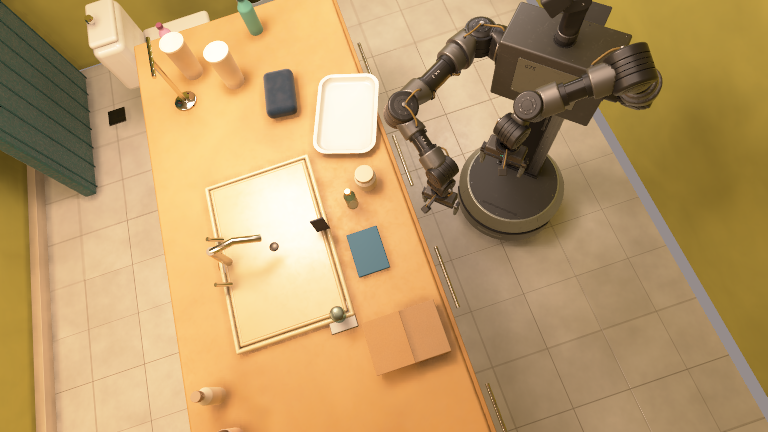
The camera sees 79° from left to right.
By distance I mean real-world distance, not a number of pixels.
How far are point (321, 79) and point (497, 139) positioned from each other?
1.00 metres

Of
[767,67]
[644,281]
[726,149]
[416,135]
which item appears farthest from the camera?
[644,281]

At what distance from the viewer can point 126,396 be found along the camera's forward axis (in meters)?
2.54

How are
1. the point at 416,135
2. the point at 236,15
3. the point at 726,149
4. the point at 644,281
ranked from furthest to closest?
1. the point at 644,281
2. the point at 236,15
3. the point at 726,149
4. the point at 416,135

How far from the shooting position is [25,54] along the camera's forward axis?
2.74 meters

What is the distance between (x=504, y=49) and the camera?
1.45m

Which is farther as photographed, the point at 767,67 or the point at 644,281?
the point at 644,281

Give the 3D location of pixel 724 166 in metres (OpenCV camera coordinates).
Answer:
(1.476, -0.215, 2.021)

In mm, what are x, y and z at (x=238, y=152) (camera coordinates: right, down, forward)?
(-603, -263, 1932)

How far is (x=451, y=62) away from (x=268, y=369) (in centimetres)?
120.1

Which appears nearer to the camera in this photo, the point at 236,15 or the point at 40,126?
the point at 236,15

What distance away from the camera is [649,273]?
8.150 ft

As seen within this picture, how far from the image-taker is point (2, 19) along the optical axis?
263.8cm

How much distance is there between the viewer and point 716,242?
222.6 cm

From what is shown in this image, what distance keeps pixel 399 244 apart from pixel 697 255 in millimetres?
1694

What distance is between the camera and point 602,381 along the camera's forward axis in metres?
2.33

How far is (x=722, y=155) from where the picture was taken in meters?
2.01

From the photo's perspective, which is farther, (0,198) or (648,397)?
(0,198)

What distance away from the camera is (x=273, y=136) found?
1941mm

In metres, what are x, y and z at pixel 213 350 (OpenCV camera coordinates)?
(-0.607, 0.479, 1.660)

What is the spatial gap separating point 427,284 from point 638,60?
95.1 centimetres

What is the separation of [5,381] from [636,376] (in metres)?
3.18

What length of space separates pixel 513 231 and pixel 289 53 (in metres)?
1.41
